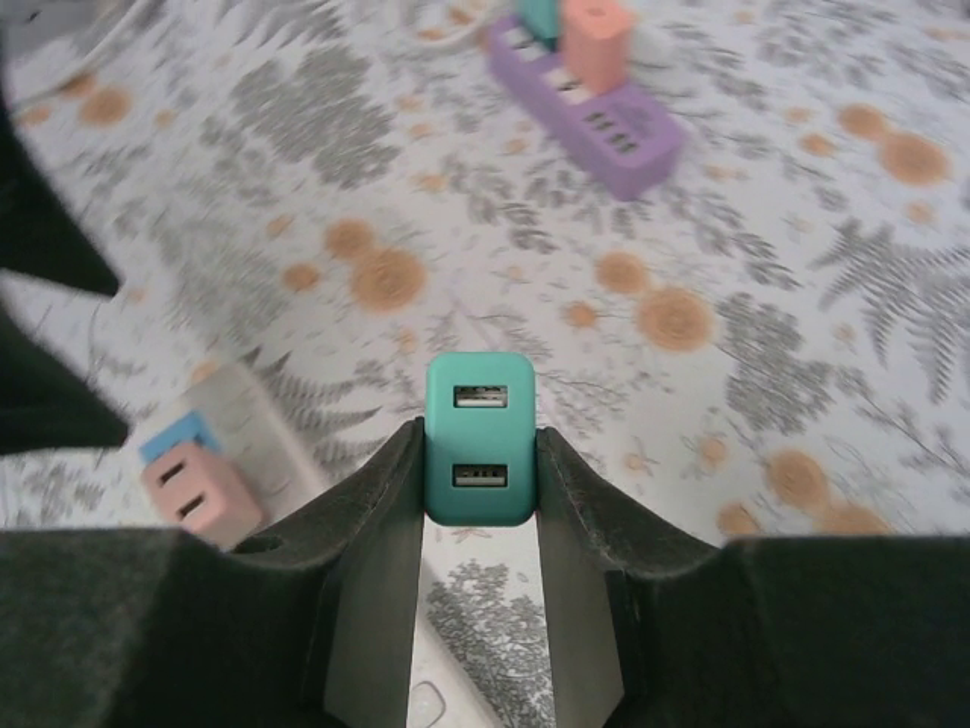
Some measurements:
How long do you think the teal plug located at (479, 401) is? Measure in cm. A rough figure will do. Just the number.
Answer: 4
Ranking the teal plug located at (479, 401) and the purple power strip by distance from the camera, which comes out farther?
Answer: purple power strip
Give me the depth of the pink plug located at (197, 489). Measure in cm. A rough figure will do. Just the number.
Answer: 24
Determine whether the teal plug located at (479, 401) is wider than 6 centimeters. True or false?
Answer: False
